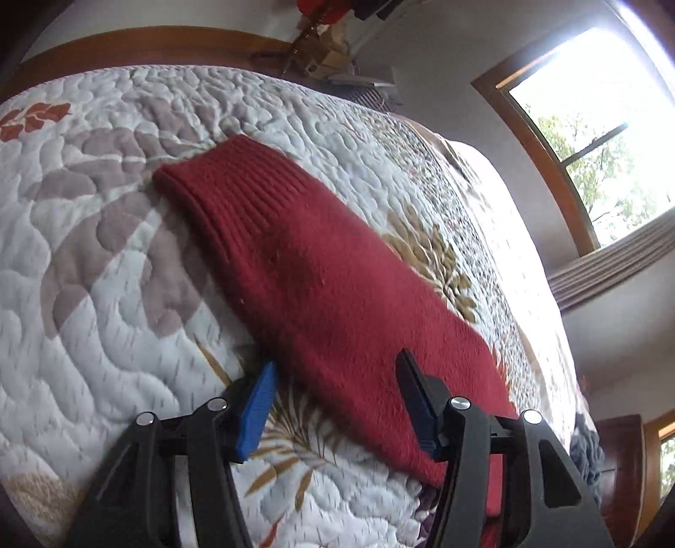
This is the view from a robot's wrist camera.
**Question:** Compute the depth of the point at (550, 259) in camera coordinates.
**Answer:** 133.1cm

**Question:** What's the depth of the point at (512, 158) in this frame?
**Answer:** 129.6cm

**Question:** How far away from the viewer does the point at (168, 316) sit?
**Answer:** 8.4cm

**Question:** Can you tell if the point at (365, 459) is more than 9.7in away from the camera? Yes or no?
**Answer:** no

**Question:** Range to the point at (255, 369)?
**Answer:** 10.3cm

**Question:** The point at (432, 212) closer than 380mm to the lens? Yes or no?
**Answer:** yes

